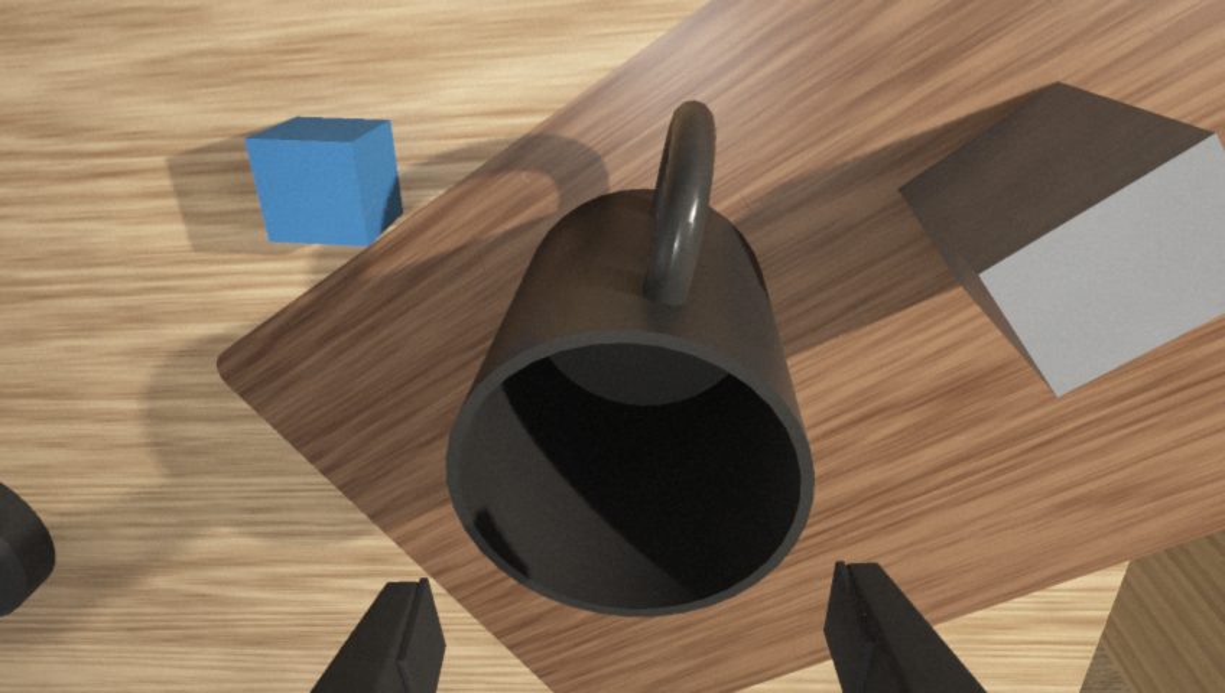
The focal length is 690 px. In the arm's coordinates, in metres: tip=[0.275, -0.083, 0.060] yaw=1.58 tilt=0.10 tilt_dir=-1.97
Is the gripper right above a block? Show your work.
Block: at (327, 179)
Where the gripper would land: (654, 280)
Error right in the picture ≈ -0.092 m
Error up in the picture ≈ 0.044 m
Picture right, in the arm's axes = (cos(yaw), sin(yaw)) = (cos(1.58), sin(1.58)) = (-0.009, 1.000)
Picture up, in the arm's axes = (-sin(yaw), cos(yaw)) = (-1.000, -0.009)
Move = error right * picture right + error up * picture up = -0.092 * (-0.009, 1.000) + 0.044 * (-1.000, -0.009) = (-0.043, -0.092) m
New position = tip + move = (0.275, -0.083) + (-0.043, -0.092) = (0.232, -0.175) m
Distance to move = sqrt((-0.043)^2 + (-0.092)^2) = 0.102 m
Lined up (within 0.02 m)? 0.102 >= 0.02, so no
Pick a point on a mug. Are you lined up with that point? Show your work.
Mug: at (637, 426)
Where the gripper would land: (654, 280)
Error right in the picture ≈ -0.006 m
Error up in the picture ≈ -0.051 m
Picture right, in the arm's axes = (cos(yaw), sin(yaw)) = (cos(1.58), sin(1.58)) = (-0.009, 1.000)
Picture up, in the arm's axes = (-sin(yaw), cos(yaw)) = (-1.000, -0.009)
Move = error right * picture right + error up * picture up = -0.006 * (-0.009, 1.000) + (-0.051) * (-1.000, -0.009) = (0.051, -0.006) m
New position = tip + move = (0.275, -0.083) + (0.051, -0.006) = (0.326, -0.089) m
Distance to move = sqrt(0.051^2 + (-0.006)^2) = 0.051 m
Lined up (within 0.02 m)? 0.051 >= 0.02, so no
